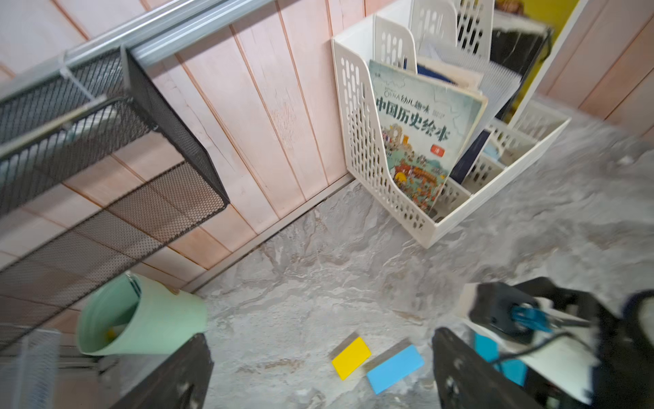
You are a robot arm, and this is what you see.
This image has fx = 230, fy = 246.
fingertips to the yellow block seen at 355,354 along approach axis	0.167m
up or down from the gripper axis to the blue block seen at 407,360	down
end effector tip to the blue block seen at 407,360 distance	0.333m
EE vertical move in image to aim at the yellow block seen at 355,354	down
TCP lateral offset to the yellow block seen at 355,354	right 0.055m
